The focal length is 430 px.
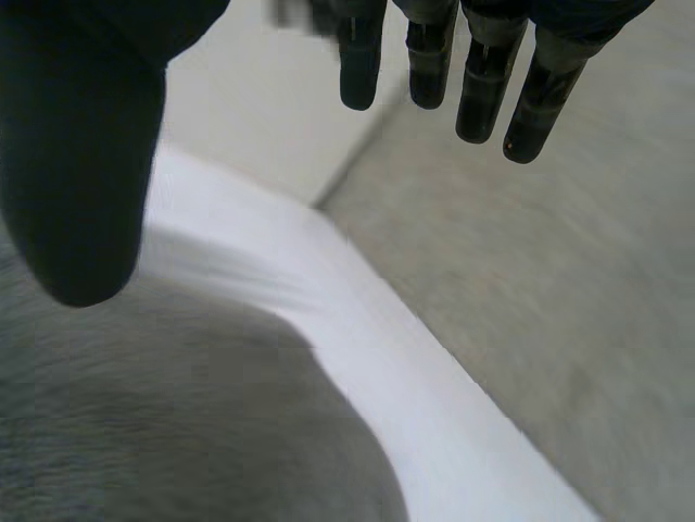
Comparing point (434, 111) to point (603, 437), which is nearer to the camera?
point (603, 437)

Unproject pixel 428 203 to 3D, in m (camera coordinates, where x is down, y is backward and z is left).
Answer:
(-0.097, -0.781, -0.154)

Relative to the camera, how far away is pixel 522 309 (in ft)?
2.076

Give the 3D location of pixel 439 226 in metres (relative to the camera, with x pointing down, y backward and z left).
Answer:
(-0.054, -0.754, -0.168)

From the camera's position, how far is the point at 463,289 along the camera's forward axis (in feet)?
2.291

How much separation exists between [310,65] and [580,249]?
52.6 cm

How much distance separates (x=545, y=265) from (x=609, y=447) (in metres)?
0.247

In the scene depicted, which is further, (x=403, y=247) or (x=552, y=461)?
(x=403, y=247)

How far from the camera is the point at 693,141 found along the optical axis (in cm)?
54.8

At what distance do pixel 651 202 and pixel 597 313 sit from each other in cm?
16.2

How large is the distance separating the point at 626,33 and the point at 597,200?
0.857ft

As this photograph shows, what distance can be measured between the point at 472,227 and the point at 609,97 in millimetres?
271

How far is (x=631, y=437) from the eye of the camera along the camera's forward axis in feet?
1.694

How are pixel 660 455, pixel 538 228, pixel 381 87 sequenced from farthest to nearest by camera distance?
1. pixel 381 87
2. pixel 538 228
3. pixel 660 455

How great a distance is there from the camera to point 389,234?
0.821 m

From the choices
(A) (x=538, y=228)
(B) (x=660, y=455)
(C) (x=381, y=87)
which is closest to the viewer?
(B) (x=660, y=455)

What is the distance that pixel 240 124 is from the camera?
73.8 centimetres

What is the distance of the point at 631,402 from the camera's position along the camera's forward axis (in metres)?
0.524

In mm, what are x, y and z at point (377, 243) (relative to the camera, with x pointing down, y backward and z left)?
(-28, -833, -65)

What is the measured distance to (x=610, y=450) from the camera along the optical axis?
0.526 m

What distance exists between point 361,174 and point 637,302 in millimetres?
548

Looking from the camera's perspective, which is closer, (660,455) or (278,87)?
(660,455)

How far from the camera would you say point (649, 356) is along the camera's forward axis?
524 mm
